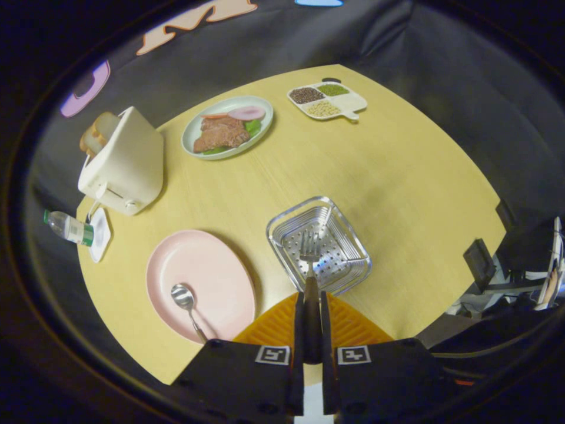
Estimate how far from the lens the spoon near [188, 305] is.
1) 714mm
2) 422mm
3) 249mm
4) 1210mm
3

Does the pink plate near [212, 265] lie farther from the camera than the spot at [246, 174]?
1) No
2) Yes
1

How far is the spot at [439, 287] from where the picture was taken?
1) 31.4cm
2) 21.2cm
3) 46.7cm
2

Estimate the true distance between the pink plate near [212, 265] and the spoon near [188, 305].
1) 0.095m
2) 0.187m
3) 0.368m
1

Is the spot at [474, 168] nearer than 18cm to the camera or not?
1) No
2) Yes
1

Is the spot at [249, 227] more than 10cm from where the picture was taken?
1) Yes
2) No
1

